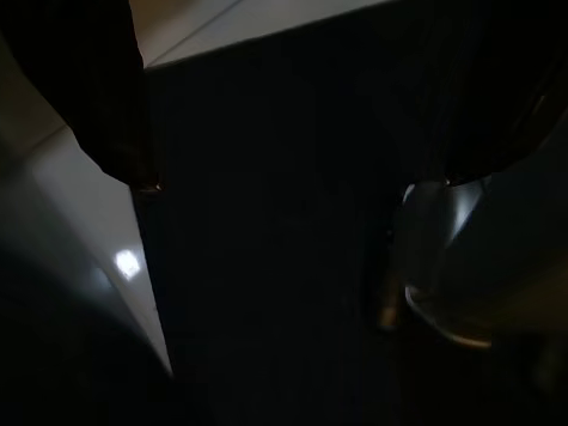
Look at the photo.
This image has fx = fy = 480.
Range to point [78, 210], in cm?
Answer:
~60.1 centimeters.
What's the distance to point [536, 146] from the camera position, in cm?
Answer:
~8.8 centimeters.
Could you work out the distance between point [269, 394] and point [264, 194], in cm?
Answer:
~24.7 centimeters.
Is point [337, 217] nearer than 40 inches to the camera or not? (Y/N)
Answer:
Y.
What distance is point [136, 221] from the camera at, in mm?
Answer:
~605 millimeters.
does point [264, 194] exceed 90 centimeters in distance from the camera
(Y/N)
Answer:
N.
